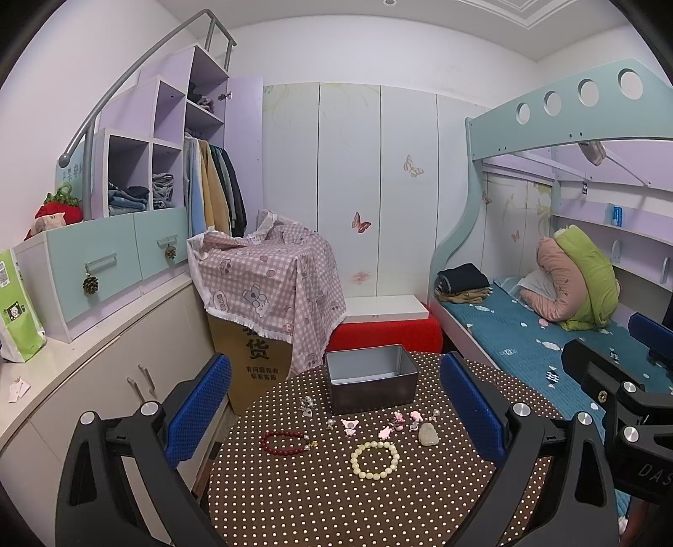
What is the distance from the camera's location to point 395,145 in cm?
150.5

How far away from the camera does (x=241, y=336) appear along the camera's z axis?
105.6 centimetres

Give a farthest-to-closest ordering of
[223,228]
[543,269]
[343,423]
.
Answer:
[543,269] → [223,228] → [343,423]

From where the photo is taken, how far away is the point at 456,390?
3.65 inches

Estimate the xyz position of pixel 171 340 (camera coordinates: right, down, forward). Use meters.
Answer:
(-0.586, 0.203, 0.770)

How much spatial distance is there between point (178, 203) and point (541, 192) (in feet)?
8.202

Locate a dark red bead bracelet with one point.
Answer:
(283, 442)

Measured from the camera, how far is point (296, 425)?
1.200ft

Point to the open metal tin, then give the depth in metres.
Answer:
(372,383), 0.375 metres

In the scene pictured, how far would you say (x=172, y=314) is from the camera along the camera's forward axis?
31.14 inches

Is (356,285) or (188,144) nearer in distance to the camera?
(188,144)

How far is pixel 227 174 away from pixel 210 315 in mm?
799

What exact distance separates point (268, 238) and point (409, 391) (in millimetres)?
1312

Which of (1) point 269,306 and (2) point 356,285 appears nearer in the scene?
(1) point 269,306

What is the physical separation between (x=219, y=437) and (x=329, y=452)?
41.58 inches

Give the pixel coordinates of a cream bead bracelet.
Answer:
[374,460]

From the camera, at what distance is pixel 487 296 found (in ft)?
5.205

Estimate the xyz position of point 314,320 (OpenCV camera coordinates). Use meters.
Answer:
(-0.096, 0.160, 1.085)

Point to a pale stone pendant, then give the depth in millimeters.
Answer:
(429, 434), 320 millimeters

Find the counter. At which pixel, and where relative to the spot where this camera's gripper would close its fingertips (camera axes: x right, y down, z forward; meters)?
(294, 496), offset (-0.053, 0.230, 0.108)

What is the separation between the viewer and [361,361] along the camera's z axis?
46.9cm

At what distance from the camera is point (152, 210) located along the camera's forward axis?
780mm
